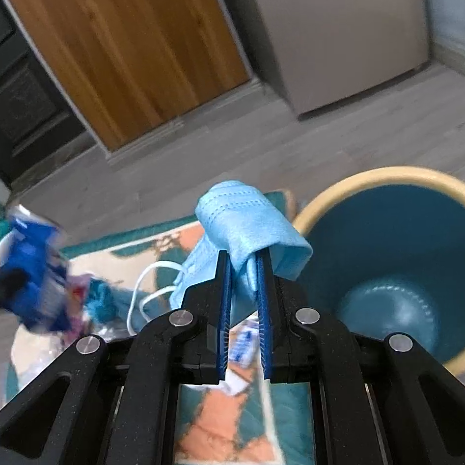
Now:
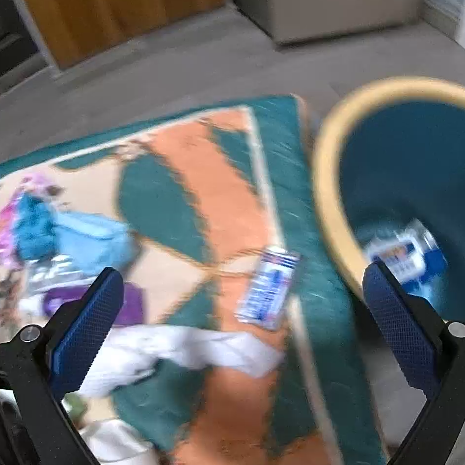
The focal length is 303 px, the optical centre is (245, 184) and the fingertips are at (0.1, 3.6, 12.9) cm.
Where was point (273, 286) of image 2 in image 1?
[246, 340]
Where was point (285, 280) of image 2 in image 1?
[254, 337]
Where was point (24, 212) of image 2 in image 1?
[92, 291]
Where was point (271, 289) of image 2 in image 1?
[245, 342]
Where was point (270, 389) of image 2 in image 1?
[240, 405]
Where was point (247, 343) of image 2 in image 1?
[227, 375]
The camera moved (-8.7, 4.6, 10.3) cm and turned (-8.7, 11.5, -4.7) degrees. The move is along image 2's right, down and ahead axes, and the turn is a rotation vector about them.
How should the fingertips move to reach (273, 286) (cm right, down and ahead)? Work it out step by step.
Match in image 1: (246, 340)
Lens distortion: large, but it has little effect on this depth
Corrected for the turn = (246, 340) rotated by (8.7, -11.5, 4.7) degrees = (176, 286)
Parallax in x = 176 − 273 = -97 px
Pixels from centre = 176 − 245 = -69 px
Depth = (focal length × move right − pixels from centre × move ahead) ÷ parallax = (303 × (-8.7) − (-69) × 10.3) ÷ (-97) = (-2636.1 − (-710.7)) ÷ (-97) = -1925.4 ÷ (-97) = 19.8 cm
Right of the camera ≈ 1.9 cm
Down from the camera ≈ 7.0 cm
From the fingertips = (right, down, depth) − fingertips = (1.9, 7.0, 19.8) − (0.1, 3.6, 12.9) = (1.8, 3.4, 6.9) cm
If I closed now, would that point be between the fingertips? no
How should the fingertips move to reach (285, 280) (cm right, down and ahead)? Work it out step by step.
Match in image 1: (254, 337)
Lens distortion: large, but it has little effect on this depth
Corrected for the turn = (254, 337) rotated by (8.7, -11.5, 4.7) degrees = (184, 283)
Parallax in x = 184 − 285 = -101 px
Pixels from centre = 184 − 245 = -61 px
Depth = (focal length × move right − pixels from centre × move ahead) ÷ parallax = (303 × (-8.7) − (-61) × 10.3) ÷ (-101) = (-2636.1 − (-628.3)) ÷ (-101) = -2007.8 ÷ (-101) = 19.9 cm
Right of the camera ≈ 2.8 cm
Down from the camera ≈ 6.5 cm
From the fingertips = (right, down, depth) − fingertips = (2.8, 6.5, 19.9) − (0.1, 3.6, 12.9) = (2.7, 2.9, 7.0) cm
If I closed now, would that point be between the fingertips? no
